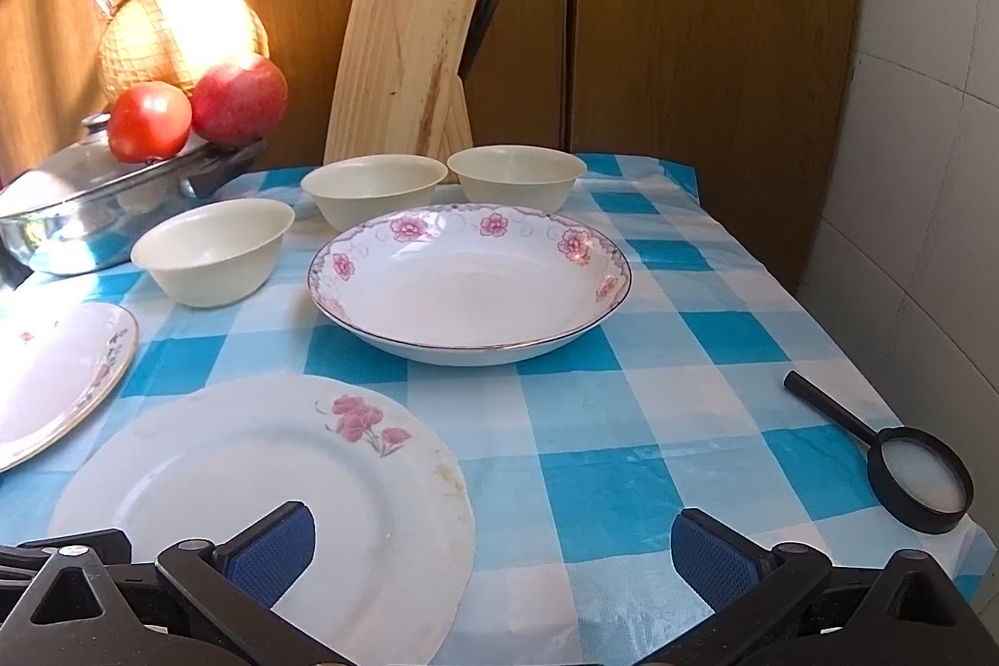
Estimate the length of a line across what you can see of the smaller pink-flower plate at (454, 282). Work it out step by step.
Physical size ≈ 17.4 cm
Edge pixels: (309, 284), (630, 284)
Apparent size = 630 - 309 = 321 px
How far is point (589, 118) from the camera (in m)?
0.56
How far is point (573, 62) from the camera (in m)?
0.52
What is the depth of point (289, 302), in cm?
34.1
